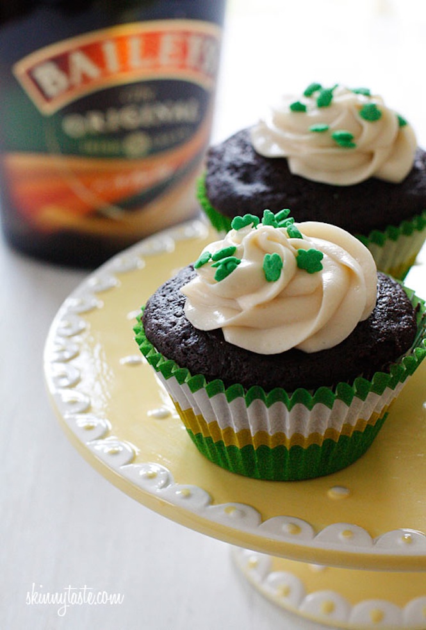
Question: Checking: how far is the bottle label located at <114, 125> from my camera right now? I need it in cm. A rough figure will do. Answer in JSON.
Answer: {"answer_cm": 44}

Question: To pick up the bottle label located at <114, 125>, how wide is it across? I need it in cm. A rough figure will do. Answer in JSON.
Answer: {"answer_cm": 9}

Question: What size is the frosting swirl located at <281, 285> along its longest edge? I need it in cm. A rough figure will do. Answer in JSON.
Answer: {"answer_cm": 5}

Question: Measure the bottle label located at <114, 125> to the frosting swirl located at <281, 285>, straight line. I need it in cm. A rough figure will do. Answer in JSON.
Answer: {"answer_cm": 15}

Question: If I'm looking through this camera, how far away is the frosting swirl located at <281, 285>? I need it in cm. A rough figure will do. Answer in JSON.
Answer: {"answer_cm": 32}

